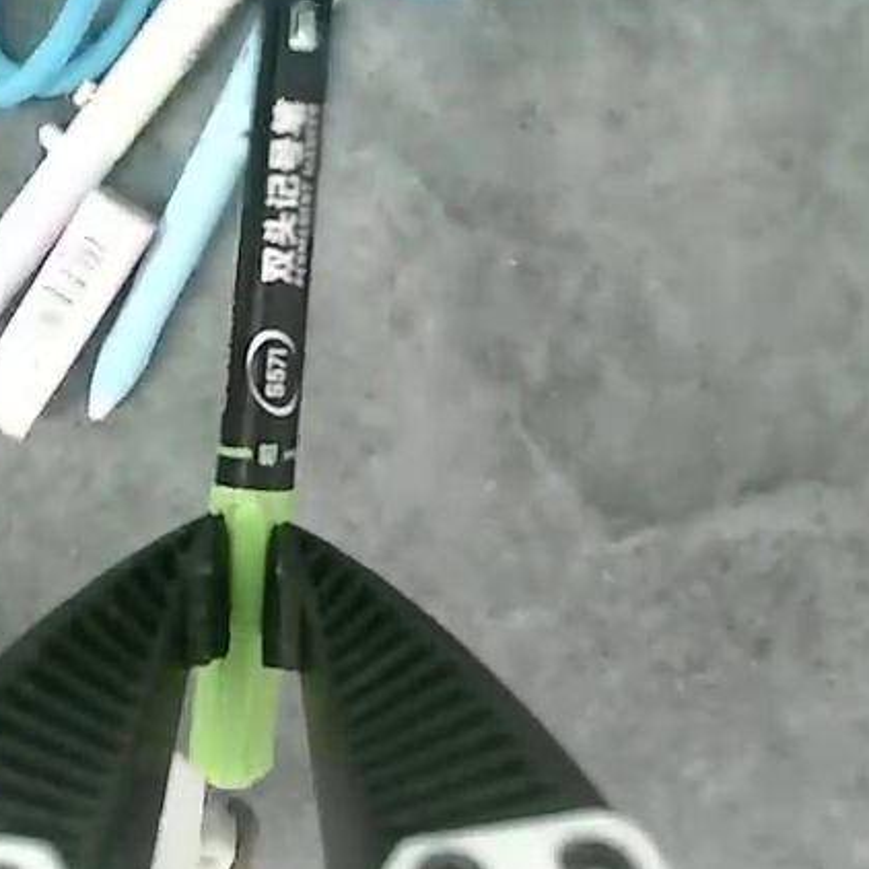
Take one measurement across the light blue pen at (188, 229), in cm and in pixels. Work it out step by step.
True span: about 1.1 cm
Endpoints: (162, 218), (209, 239)
Span in the image = sqrt((209 - 162)^2 + (239 - 218)^2) = 51 px
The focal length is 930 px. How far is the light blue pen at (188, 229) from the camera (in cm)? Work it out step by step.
Distance = focal length * true span / span in the image = 930 * 1.1 / 51 = 20.1 cm
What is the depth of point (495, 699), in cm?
9.7
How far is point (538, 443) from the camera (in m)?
0.234
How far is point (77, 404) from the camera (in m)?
0.227
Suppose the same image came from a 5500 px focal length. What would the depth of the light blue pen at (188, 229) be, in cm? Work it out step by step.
Distance = focal length * true span / span in the image = 5500 * 1.1 / 51 = 118.6 cm
